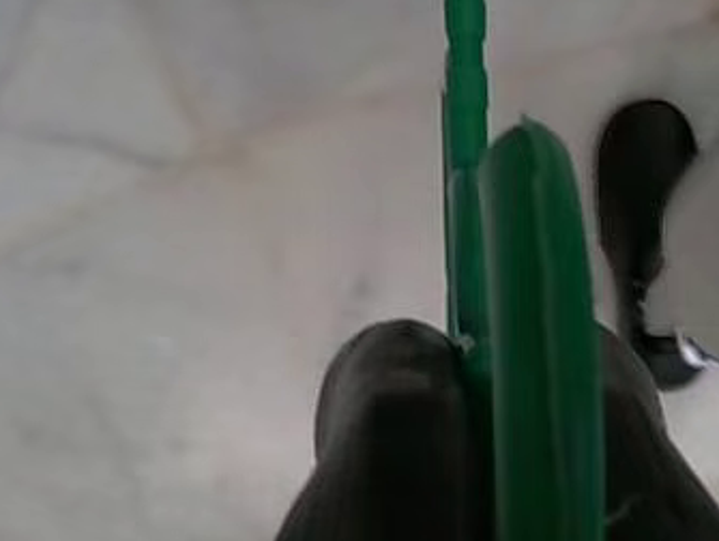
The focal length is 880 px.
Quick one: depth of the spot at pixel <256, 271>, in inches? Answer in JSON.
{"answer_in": 25.0}

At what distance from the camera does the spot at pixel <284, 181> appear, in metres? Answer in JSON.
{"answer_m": 0.619}

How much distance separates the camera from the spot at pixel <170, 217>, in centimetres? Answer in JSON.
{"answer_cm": 64.2}

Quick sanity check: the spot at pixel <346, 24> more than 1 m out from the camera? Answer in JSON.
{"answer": false}

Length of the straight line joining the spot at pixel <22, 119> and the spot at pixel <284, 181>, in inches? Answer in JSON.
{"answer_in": 7.9}

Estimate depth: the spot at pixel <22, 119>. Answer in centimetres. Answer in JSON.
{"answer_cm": 65.3}

